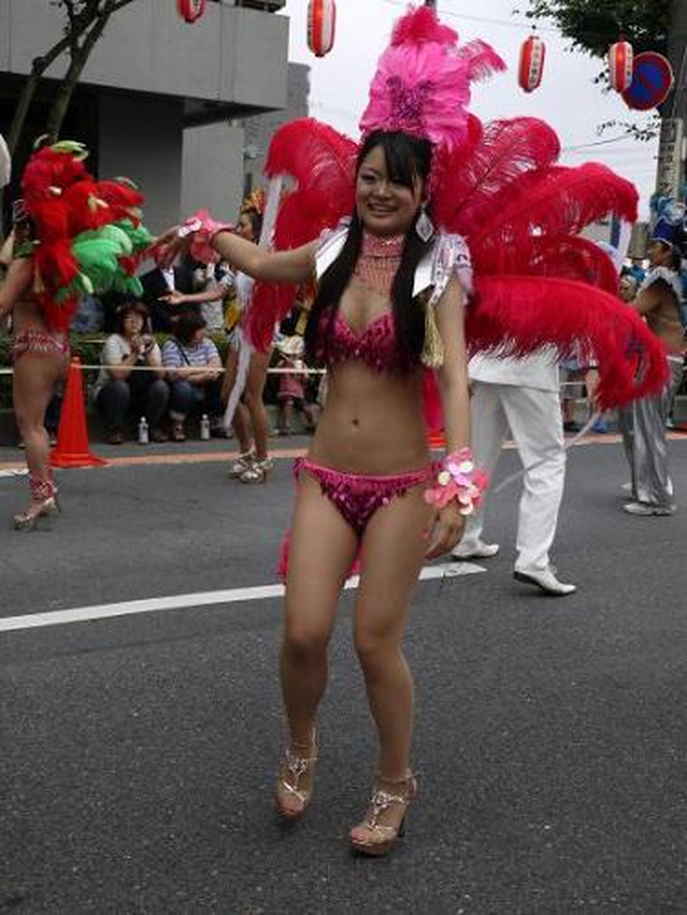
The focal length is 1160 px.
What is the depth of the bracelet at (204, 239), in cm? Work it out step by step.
Endpoints: (176, 237), (219, 259)
Real size ≈ 11.6 cm
Size in pixels = √((219 − 176)² + (259 − 237)²) = 48 px
Distance from the camera = focal length × real size / size in pixels = 1160 × 11.6 / 48 = 280.3 cm
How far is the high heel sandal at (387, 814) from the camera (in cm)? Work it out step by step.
Endpoints: (409, 773), (363, 855)
Real size ≈ 23.0 cm
Size in pixels = √((409 − 363)² + (855 − 773)²) = 94 px
Distance from the camera = focal length × real size / size in pixels = 1160 × 23.0 / 94 = 283.8 cm
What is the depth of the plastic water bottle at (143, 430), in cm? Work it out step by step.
Endpoints: (142, 416), (143, 444)
Real size ≈ 22.1 cm
Size in pixels = √((143 − 142)² + (444 − 416)²) = 28 px
Distance from the camera = focal length × real size / size in pixels = 1160 × 22.1 / 28 = 915.6 cm
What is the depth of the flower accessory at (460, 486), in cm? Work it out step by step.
Endpoints: (467, 447), (439, 510)
Real size ≈ 15.2 cm
Size in pixels = √((467 − 439)² + (510 − 447)²) = 69 px
Distance from the camera = focal length × real size / size in pixels = 1160 × 15.2 / 69 = 255.5 cm
